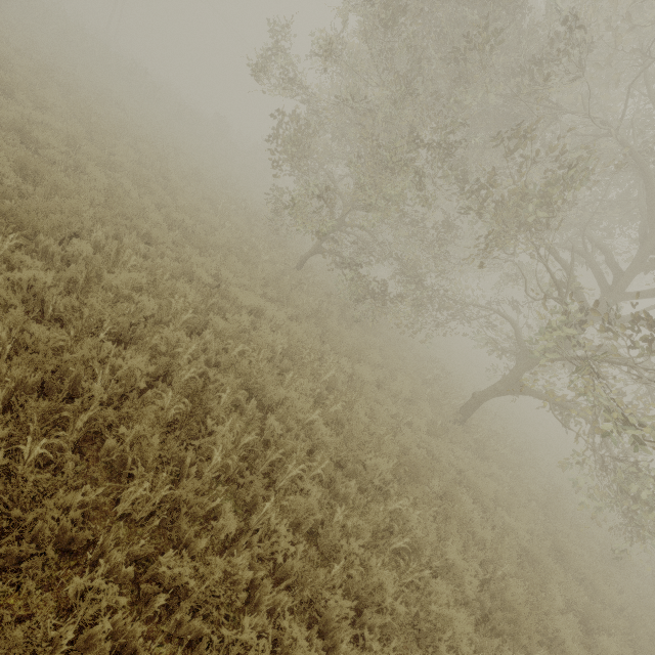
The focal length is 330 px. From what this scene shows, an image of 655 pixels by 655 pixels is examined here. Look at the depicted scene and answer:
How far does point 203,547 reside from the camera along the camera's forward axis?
338 cm

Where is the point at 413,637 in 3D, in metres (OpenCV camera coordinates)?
(1.16, 4.15, 4.39)

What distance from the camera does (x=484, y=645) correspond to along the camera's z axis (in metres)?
4.75

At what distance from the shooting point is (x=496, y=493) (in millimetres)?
8570

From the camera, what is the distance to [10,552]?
8.55 feet

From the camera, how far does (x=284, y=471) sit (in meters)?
4.95

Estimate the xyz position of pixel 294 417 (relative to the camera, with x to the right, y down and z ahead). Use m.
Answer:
(-0.60, 1.60, 5.86)

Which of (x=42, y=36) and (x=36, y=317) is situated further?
(x=42, y=36)

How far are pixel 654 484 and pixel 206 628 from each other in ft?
31.4

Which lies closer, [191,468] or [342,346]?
[191,468]

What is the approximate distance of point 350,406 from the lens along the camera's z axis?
7215 mm

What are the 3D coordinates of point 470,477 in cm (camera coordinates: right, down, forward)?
(348, 366, 798)

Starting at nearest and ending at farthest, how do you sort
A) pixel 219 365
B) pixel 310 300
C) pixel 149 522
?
1. pixel 149 522
2. pixel 219 365
3. pixel 310 300

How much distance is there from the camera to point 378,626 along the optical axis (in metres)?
4.20

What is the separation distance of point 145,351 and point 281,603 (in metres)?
3.71

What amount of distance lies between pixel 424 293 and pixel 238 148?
27.8 m

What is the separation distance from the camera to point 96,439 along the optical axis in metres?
3.85

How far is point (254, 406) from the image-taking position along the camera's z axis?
5535 mm

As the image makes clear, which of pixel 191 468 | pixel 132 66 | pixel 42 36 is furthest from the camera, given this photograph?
pixel 132 66

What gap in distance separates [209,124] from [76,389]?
3166 cm

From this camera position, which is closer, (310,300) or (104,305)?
(104,305)

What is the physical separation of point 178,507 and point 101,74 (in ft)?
98.1

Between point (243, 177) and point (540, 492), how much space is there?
24.3 meters
